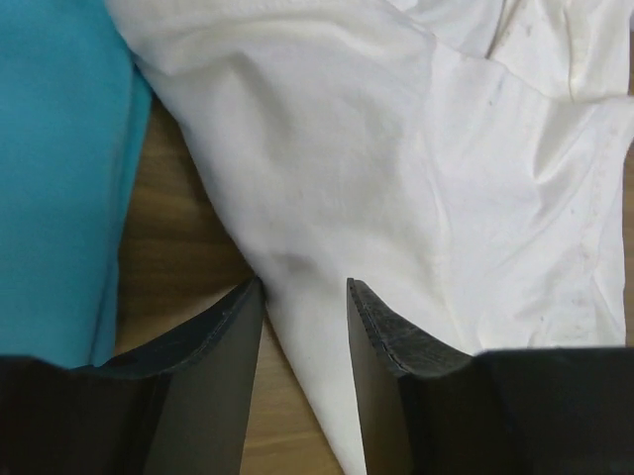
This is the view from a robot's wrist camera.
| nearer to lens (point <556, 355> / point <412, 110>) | point <556, 355> |
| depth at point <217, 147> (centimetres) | 12.1 |
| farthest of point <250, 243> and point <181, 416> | point <250, 243> |
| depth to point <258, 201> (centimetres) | 13.3 |
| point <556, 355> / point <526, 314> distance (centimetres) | 23.2 |
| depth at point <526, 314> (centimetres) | 23.8 |
